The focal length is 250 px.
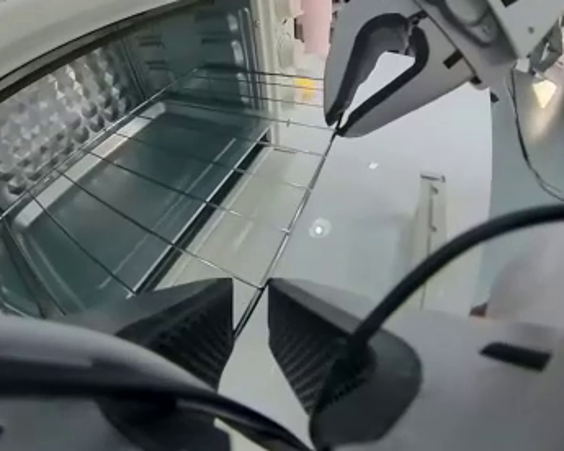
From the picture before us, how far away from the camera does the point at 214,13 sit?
196 mm

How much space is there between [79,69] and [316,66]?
0.489 metres

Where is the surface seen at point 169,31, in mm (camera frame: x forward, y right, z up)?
(232, -145, 248)

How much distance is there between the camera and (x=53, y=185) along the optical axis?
0.753 feet

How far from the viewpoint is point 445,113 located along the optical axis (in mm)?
417

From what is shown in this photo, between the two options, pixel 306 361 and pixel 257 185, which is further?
pixel 257 185

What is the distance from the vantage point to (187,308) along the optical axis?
0.081 metres

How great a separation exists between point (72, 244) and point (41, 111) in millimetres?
190

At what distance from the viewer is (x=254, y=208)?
0.296 meters

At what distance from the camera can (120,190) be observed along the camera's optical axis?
0.248 m

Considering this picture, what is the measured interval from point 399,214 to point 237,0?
1.022 feet

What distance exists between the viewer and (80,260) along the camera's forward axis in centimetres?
20.0

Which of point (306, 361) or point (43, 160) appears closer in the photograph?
point (306, 361)

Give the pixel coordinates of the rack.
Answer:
[211, 195]

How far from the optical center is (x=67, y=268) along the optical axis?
0.193 m

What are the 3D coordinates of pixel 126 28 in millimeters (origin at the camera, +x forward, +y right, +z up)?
(125, -120, 147)

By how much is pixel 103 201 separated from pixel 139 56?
24.3 centimetres

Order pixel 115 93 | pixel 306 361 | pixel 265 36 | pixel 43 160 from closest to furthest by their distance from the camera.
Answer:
pixel 306 361 < pixel 265 36 < pixel 43 160 < pixel 115 93
